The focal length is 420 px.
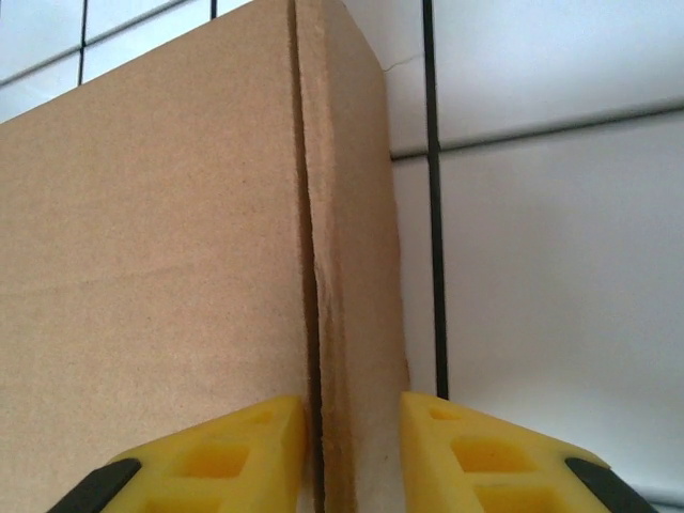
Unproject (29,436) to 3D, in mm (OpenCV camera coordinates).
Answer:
(-117, 66, 156)

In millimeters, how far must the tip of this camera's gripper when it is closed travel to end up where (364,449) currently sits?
11

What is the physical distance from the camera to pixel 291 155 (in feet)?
0.36

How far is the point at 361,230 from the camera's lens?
116 millimetres

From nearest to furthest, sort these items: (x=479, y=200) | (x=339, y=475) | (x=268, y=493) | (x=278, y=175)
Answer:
(x=268, y=493)
(x=339, y=475)
(x=278, y=175)
(x=479, y=200)

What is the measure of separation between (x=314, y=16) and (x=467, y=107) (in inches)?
2.22

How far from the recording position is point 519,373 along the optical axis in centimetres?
12.0

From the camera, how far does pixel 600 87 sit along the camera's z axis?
0.390ft

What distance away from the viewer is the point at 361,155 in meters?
0.12

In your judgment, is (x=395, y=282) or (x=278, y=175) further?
(x=395, y=282)

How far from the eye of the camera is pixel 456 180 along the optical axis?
134 millimetres

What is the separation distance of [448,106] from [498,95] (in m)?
0.02

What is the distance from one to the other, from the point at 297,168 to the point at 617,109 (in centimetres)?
9.0

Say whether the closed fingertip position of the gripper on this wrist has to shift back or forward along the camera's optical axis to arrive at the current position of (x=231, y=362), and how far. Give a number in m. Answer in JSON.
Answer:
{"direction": "forward", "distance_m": 0.020}

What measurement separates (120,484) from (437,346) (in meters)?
0.10

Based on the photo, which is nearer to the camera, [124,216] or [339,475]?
[339,475]

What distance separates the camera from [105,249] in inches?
5.69

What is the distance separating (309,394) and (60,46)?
0.27m

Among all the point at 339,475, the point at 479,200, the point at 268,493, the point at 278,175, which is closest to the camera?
the point at 268,493

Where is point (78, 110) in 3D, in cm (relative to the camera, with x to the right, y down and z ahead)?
(-10.1, -5.8, 16.0)

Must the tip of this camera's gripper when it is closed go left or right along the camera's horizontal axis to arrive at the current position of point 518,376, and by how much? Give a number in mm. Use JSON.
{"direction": "right", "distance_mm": 49}

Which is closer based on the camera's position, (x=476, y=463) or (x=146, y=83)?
(x=476, y=463)

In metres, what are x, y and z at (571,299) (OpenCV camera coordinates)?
(0.064, 0.011, 0.116)

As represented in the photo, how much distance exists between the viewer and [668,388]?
105 millimetres

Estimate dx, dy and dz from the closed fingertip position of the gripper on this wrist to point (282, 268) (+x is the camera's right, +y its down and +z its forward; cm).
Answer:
(-1.7, -3.2, 1.4)

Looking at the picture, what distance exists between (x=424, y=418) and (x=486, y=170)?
0.275ft

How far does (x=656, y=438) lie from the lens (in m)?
0.10
